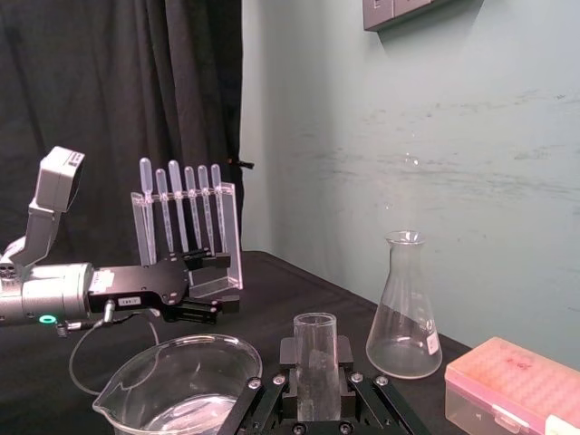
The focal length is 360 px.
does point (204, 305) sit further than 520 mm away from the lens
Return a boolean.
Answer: False
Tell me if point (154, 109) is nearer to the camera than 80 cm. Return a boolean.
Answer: False
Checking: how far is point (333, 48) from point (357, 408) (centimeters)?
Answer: 97.0
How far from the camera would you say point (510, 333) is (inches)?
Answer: 26.8
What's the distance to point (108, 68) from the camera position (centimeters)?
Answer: 109.5
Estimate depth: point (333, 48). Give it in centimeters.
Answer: 94.5
